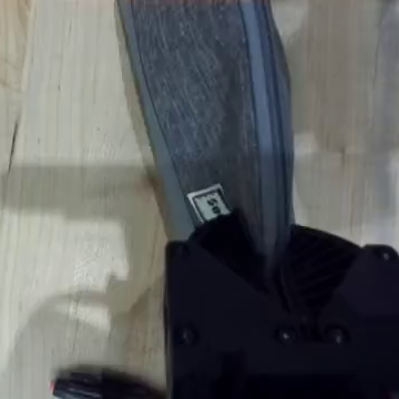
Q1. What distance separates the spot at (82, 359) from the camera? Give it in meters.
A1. It's about 0.233 m away.

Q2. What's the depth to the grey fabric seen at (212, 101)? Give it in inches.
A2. The grey fabric seen at (212, 101) sits about 7.7 in away.

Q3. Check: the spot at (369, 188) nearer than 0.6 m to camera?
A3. Yes

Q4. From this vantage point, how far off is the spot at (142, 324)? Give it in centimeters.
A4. It's roughly 24.3 cm from the lens.

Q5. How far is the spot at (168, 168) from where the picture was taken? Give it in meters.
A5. I'd say 0.221 m.

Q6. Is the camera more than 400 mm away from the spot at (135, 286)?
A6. No

